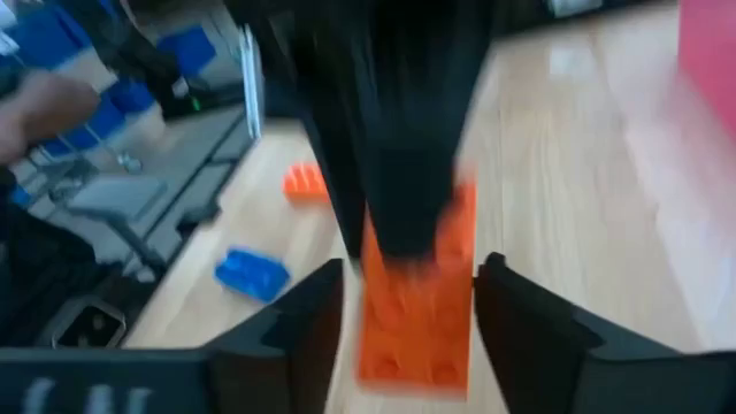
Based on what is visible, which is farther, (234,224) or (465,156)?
(234,224)

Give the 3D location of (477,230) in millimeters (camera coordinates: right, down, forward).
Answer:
(78, 16, 272)

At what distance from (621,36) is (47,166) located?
366.0 centimetres

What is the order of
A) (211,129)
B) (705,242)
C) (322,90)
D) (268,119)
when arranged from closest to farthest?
(322,90) < (705,242) < (268,119) < (211,129)

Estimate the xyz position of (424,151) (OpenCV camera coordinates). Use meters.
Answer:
(0.014, -0.015, 0.096)

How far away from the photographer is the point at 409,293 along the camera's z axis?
0.10m

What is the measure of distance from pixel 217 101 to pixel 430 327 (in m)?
0.65

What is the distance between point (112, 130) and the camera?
9.602ft

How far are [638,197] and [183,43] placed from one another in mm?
3766

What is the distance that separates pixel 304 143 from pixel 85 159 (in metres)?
3.05

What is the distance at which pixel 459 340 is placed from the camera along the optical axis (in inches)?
3.89

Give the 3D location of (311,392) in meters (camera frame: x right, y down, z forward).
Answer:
(-0.012, 0.036, 0.072)

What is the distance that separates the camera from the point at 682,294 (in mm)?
196

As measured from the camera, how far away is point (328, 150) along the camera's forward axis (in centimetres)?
13.1

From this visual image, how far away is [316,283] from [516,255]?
0.640ft

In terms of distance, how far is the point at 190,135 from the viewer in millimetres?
3015

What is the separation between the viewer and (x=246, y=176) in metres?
0.45

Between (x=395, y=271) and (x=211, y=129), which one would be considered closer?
(x=395, y=271)

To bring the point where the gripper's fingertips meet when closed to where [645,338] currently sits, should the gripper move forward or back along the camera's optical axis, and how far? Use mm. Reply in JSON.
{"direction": "back", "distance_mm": 47}

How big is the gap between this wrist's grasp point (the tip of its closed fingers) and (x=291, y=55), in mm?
89

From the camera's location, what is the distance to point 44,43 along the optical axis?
7.621 ft

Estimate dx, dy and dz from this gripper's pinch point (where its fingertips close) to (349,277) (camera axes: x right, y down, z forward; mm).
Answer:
(-27, 34, 176)

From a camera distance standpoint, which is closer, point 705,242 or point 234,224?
point 705,242

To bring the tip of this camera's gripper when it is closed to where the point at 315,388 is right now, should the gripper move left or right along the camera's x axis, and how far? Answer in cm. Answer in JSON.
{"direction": "left", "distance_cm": 2.2}

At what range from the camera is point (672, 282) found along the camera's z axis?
0.20 m

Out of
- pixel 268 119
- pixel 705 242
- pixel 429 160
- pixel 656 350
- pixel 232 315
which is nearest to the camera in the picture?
pixel 656 350

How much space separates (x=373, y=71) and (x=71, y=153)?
342.0cm
